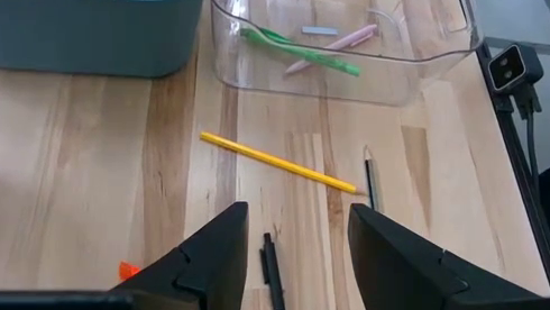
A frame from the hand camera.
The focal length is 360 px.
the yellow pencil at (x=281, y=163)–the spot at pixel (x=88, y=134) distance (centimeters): 18.2
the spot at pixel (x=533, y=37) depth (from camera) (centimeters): 191.0
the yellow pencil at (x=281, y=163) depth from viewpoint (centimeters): 35.5
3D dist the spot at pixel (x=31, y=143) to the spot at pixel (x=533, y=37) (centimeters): 232.1
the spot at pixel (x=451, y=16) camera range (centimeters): 40.0
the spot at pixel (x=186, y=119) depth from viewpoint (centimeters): 35.9
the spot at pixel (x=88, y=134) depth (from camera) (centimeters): 33.2
